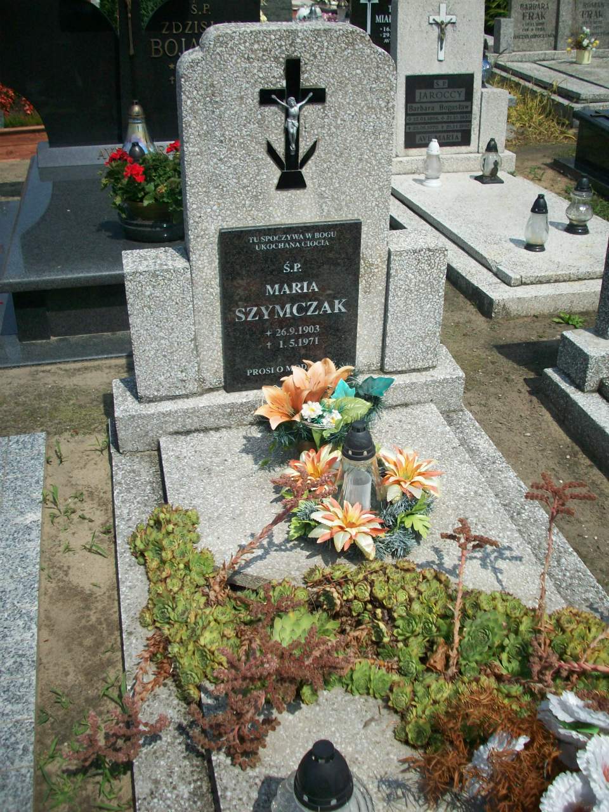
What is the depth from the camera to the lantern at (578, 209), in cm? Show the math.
Edge pixels: (581, 176), (580, 235)
Real size across the view ≈ 27.0 cm
Size in pixels = sqrt((581 - 580)^2 + (235 - 176)^2) = 59 px
Focal length ≈ 870 px
Depth = focal length * real size / size in pixels = 870 * 27.0 / 59 = 398.1 cm
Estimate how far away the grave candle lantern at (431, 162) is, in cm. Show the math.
Edge pixels: (434, 138), (432, 186)
Real size across the view ≈ 25.4 cm
Size in pixels = sqrt((434 - 432)^2 + (186 - 138)^2) = 48 px
Depth = focal length * real size / size in pixels = 870 * 25.4 / 48 = 460.4 cm
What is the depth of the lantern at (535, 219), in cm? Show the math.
Edge pixels: (538, 194), (538, 252)
Real size across the view ≈ 25.2 cm
Size in pixels = 252 - 194 = 58 px
Depth = focal length * real size / size in pixels = 870 * 25.2 / 58 = 378.0 cm
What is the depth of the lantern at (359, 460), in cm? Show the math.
Edge pixels: (363, 420), (359, 505)
Real size across the view ≈ 20.5 cm
Size in pixels = sqrt((363 - 359)^2 + (505 - 420)^2) = 85 px
Depth = focal length * real size / size in pixels = 870 * 20.5 / 85 = 209.8 cm
